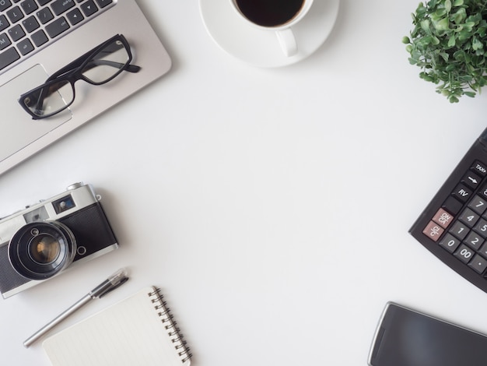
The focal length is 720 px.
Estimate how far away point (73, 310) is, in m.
0.802
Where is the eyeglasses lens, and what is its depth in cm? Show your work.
Position in the image: (50, 98)
Edges: (27, 107), (72, 89)
Size in pixels = √((72 − 27)² + (107 − 89)²) = 48 px
True size ≈ 5.2 cm
Distance from the camera = focal length × true size / size in pixels = 720 × 5.2 / 48 = 78.0 cm
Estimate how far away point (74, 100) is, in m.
0.772
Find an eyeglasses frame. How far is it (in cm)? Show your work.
Position in the image: (78, 75)
Edges: (22, 106), (129, 47)
Size in pixels = √((129 − 22)² + (106 − 47)²) = 122 px
True size ≈ 13.0 cm
Distance from the camera = focal length × true size / size in pixels = 720 × 13.0 / 122 = 76.7 cm
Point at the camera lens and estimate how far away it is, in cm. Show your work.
Position in the image: (41, 249)
Edges: (10, 260), (74, 238)
Size in pixels = √((74 − 10)² + (260 − 238)²) = 68 px
True size ≈ 7.1 cm
Distance from the camera = focal length × true size / size in pixels = 720 × 7.1 / 68 = 75.2 cm
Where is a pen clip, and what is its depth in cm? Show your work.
Position in the image: (113, 287)
Edges: (98, 297), (127, 277)
Size in pixels = √((127 − 98)² + (297 − 277)²) = 35 px
True size ≈ 4.0 cm
Distance from the camera = focal length × true size / size in pixels = 720 × 4.0 / 35 = 82.3 cm
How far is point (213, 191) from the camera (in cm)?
80.2
